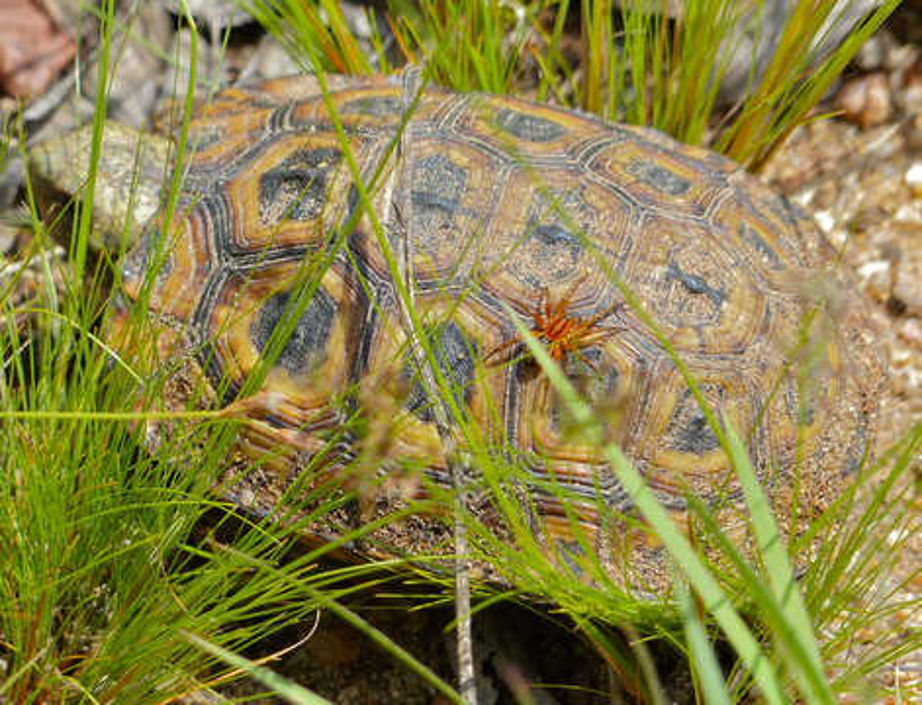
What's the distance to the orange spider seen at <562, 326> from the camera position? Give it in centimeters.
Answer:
23.5 cm.
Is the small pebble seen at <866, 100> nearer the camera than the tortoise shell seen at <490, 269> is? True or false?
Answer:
False.
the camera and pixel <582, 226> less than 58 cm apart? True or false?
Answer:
True.
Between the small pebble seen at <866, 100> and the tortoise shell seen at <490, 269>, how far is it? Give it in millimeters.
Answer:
154 mm.
